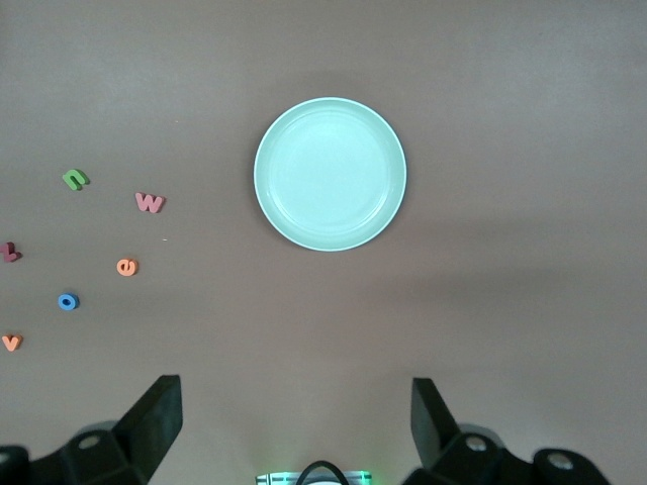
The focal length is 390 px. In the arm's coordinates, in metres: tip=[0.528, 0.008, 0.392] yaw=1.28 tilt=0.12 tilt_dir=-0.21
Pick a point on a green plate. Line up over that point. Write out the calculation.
Green plate: pixel (330, 174)
Spot straight below the gripper: (312, 221)
Gap right in the picture ≈ 0.024 m
Gap up in the picture ≈ 0.065 m
Picture right, in the arm's axes = (cos(yaw), sin(yaw)) = (cos(1.28), sin(1.28)) = (0.287, 0.958)
Picture up, in the arm's axes = (-sin(yaw), cos(yaw)) = (-0.958, 0.287)
Move = gap right × picture right + gap up × picture up = 0.024 × (0.287, 0.958) + 0.065 × (-0.958, 0.287) = (-0.055, 0.042) m
New position = tip + move = (0.528, 0.008) + (-0.055, 0.042) = (0.473, 0.050) m
Distance to move = √((-0.055)² + 0.042²) = 0.069 m
Already lined up (within 0.02 m)? 0.069 ≥ 0.02, so no
